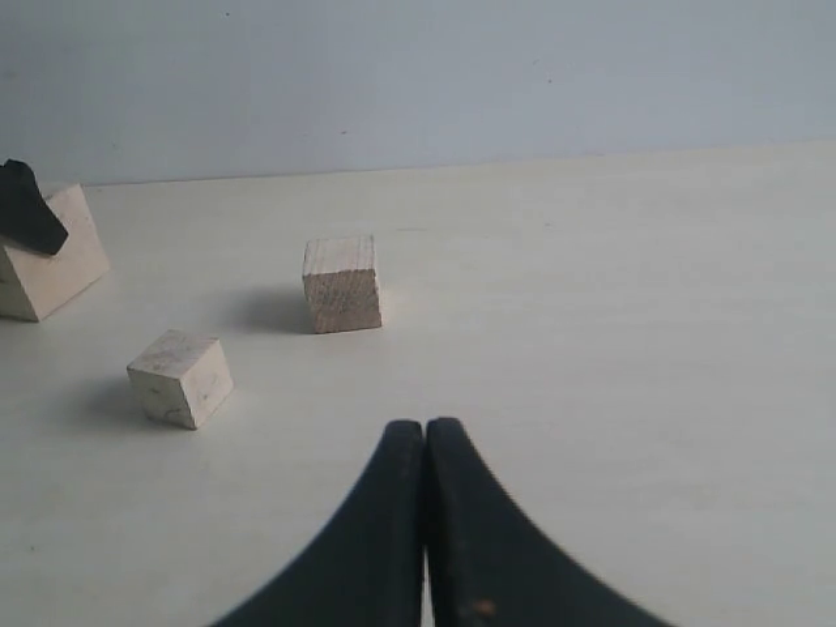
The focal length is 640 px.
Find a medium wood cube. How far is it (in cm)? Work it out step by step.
Location: (342, 282)
Endpoints: (336, 236), (345, 331)
Size in pixels = sqrt((345 - 336)**2 + (331 - 236)**2) = 95 px
Actual size ~ 6.9 cm
Depth = focal length * actual size / size in pixels = 640 * 6.9 / 95 = 46.5 cm
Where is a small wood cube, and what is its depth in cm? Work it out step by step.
Location: (180, 376)
Endpoints: (146, 413), (218, 341)
Size in pixels = sqrt((218 - 146)**2 + (413 - 341)**2) = 102 px
Actual size ~ 6.1 cm
Depth = focal length * actual size / size in pixels = 640 * 6.1 / 102 = 38.3 cm
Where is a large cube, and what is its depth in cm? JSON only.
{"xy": [46, 268], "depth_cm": 49.8}
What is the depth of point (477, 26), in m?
0.613
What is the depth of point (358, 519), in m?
0.083
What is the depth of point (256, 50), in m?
0.637
